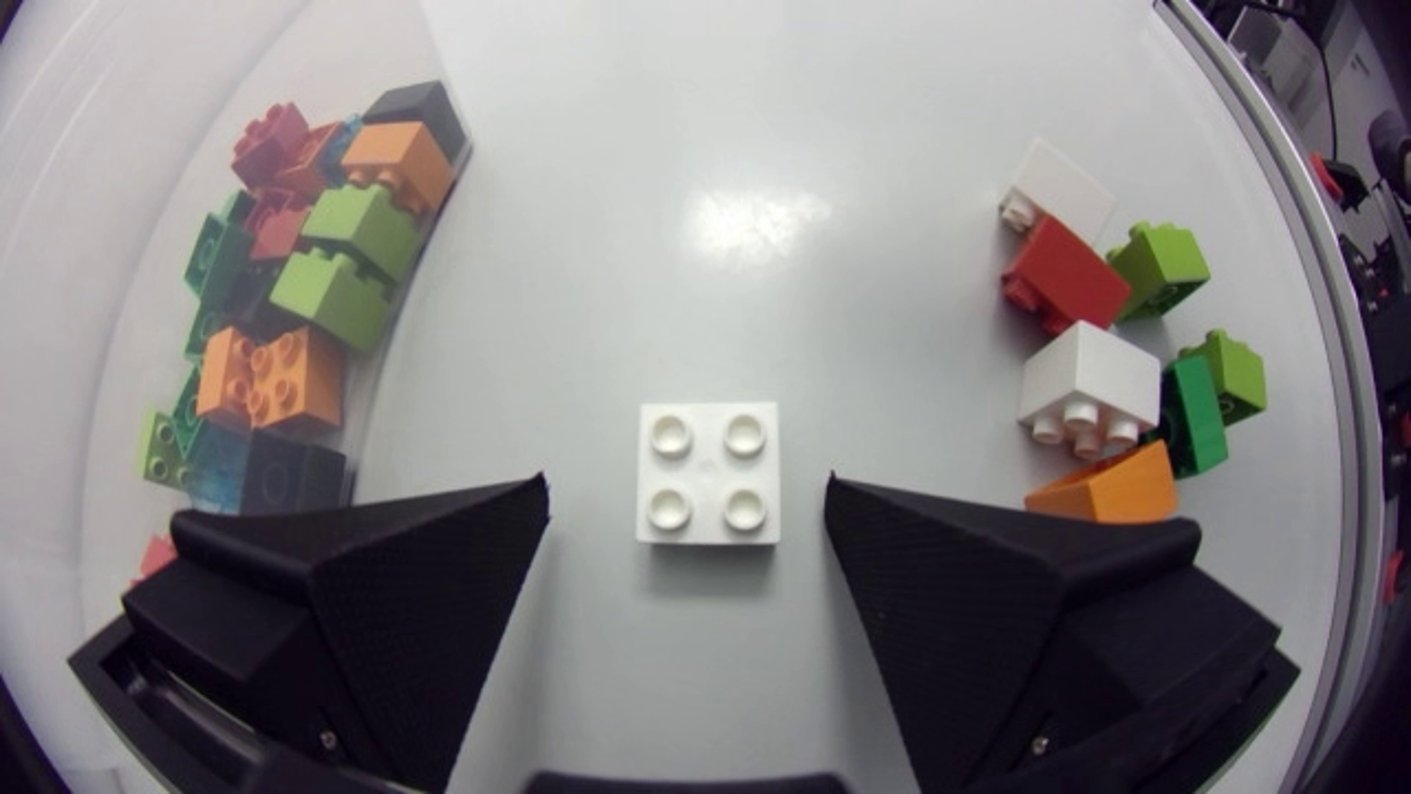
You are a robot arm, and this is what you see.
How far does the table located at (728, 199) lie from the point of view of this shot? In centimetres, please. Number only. 15
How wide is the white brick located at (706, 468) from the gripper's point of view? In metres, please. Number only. 0.03
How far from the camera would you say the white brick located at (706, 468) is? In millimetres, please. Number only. 106
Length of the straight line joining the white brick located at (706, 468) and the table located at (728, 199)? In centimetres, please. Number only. 9
